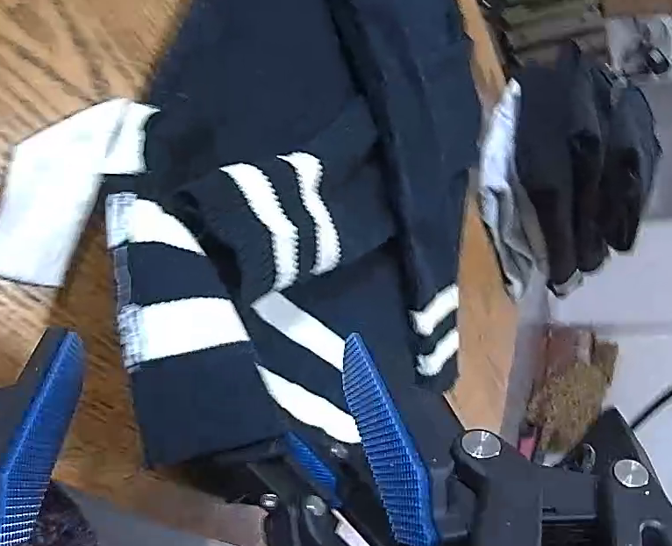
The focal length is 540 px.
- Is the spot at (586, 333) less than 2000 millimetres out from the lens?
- Nope
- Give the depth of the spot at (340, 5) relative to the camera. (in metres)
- That's 0.283 metres.
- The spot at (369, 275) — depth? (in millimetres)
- Estimated at 321 millimetres.
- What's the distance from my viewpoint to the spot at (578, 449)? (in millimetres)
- That's 141 millimetres.
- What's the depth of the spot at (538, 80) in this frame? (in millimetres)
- The spot at (538, 80) sits about 593 millimetres away.
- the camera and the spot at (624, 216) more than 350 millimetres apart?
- Yep
